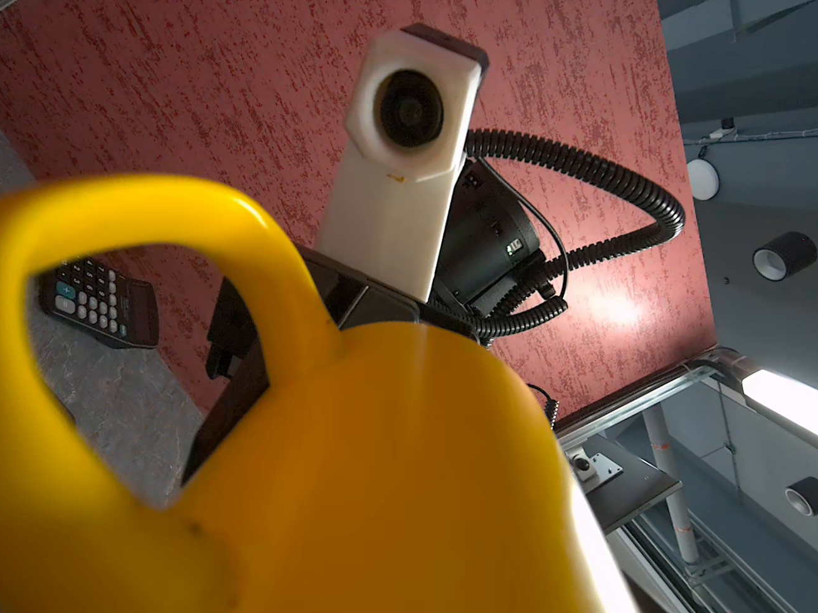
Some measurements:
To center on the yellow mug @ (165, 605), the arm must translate left.
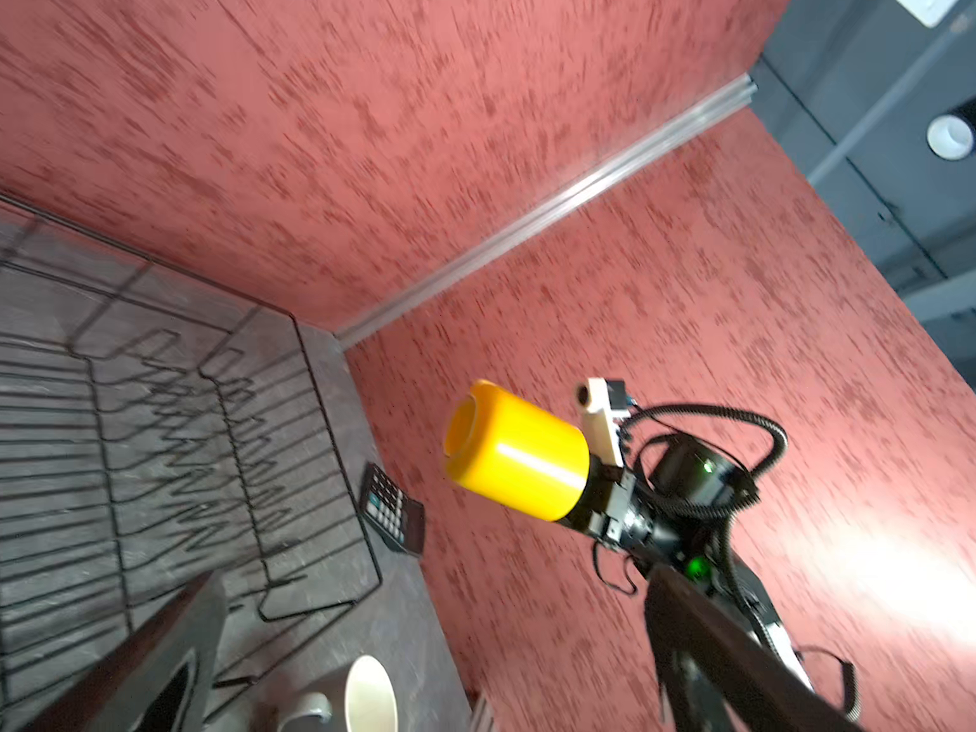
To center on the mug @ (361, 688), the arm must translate left.
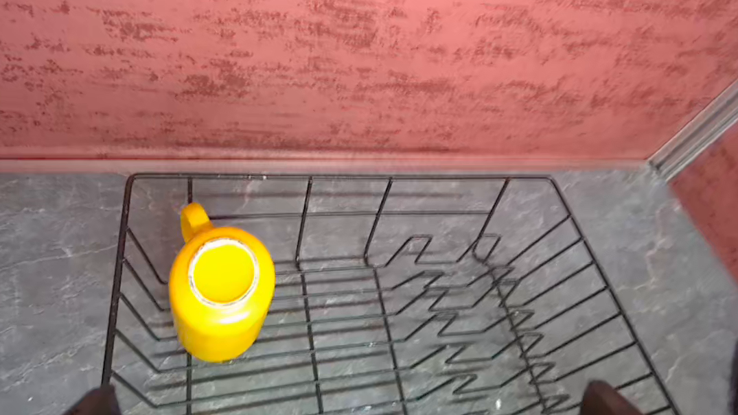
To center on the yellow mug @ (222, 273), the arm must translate left.
